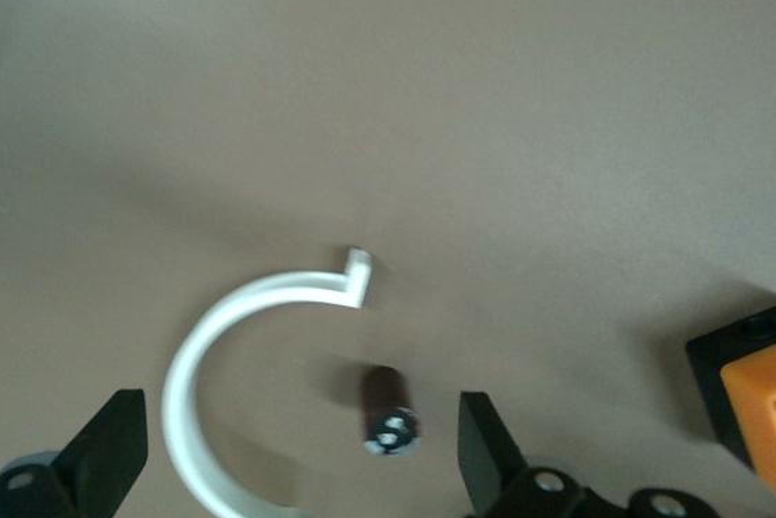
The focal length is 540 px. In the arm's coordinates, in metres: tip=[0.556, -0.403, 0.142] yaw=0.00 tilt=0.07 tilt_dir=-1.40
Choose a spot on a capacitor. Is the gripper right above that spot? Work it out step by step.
Capacitor: pixel (389, 417)
Where the gripper would land: (314, 301)
Error right in the picture ≈ 0.037 m
Error up in the picture ≈ -0.054 m
Picture right, in the arm's axes = (cos(yaw), sin(yaw)) = (cos(0.00), sin(0.00)) = (1.000, 0.000)
Picture up, in the arm's axes = (-sin(yaw), cos(yaw)) = (0.000, 1.000)
Move = error right × picture right + error up × picture up = 0.037 × (1.000, 0.000) + (-0.054) × (0.000, 1.000) = (0.037, -0.054) m
Goal = tip + move = (0.556, -0.403) + (0.037, -0.054) = (0.593, -0.457) m
Distance to move = √(0.037² + (-0.054)²) = 0.065 m
Lined up (within 0.02 m)? 0.065 ≥ 0.02, so no
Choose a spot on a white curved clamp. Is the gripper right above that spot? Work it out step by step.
White curved clamp: pixel (246, 511)
Where the gripper would land: (314, 301)
Error right in the picture ≈ -0.045 m
Error up in the picture ≈ -0.133 m
Picture right, in the arm's axes = (cos(yaw), sin(yaw)) = (cos(0.00), sin(0.00)) = (1.000, 0.000)
Picture up, in the arm's axes = (-sin(yaw), cos(yaw)) = (0.000, 1.000)
Move = error right × picture right + error up × picture up = -0.045 × (1.000, 0.000) + (-0.133) × (0.000, 1.000) = (-0.045, -0.133) m
Goal = tip + move = (0.556, -0.403) + (-0.045, -0.133) = (0.511, -0.536) m
Distance to move = √((-0.045)² + (-0.133)²) = 0.140 m
Lined up (within 0.02 m)? 0.140 ≥ 0.02, so no
